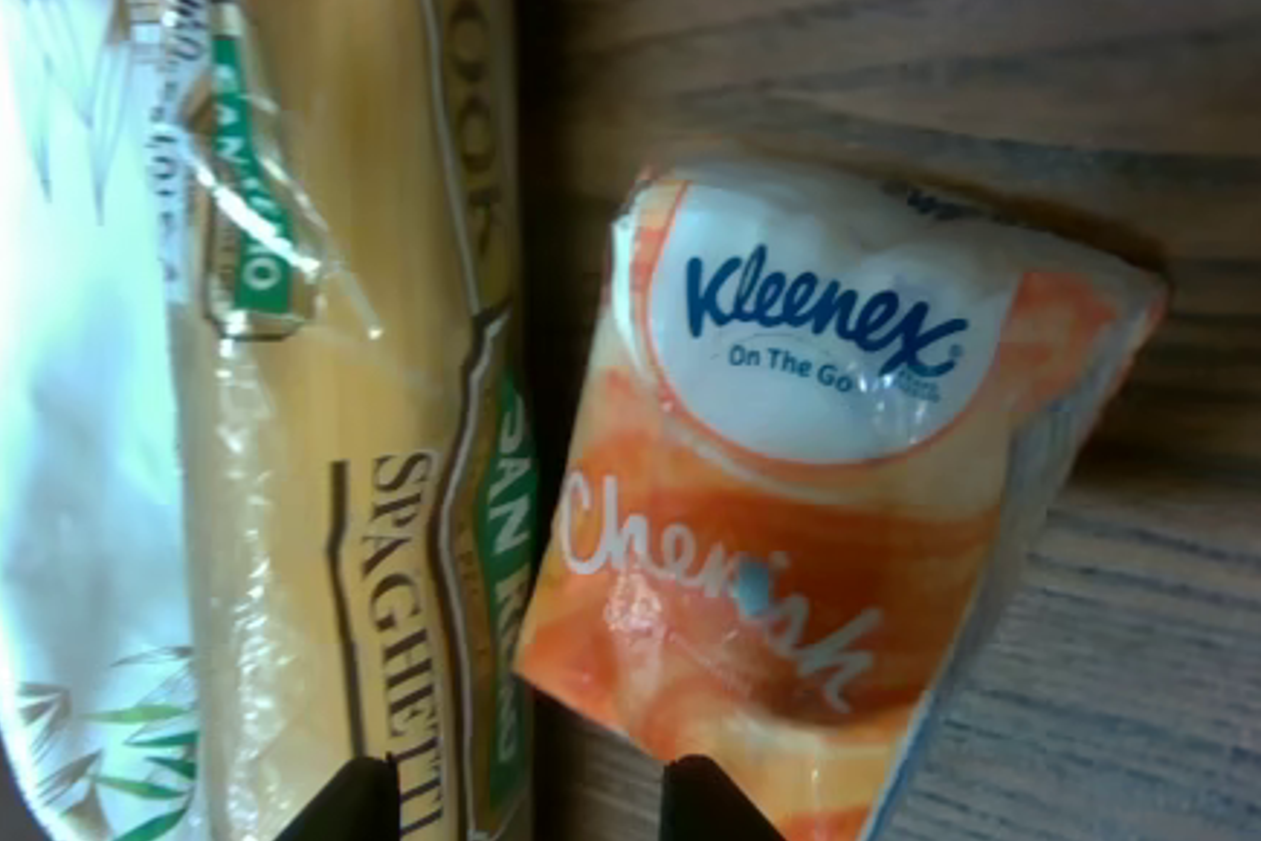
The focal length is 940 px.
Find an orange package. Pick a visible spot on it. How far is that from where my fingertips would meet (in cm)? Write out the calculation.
Where the fingertips would meet: pixel (525, 811), depth ≈ 9.5 cm
Orange package: pixel (868, 343), depth ≈ 8.9 cm
Ahead = object depth − fingertip depth = 8.9 − 9.5 = -0.6 cm
Right of the fingertips ≈ 3.2 cm
Down from the fingertips ≈ -4.6 cm
Total distance = √(ahead² + right² + down²) = √((-0.6)² + 3.2² + (-4.6)²) = 5.6 cm
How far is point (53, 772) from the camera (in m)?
0.165
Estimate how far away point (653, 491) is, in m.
0.103
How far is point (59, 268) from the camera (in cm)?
14.3
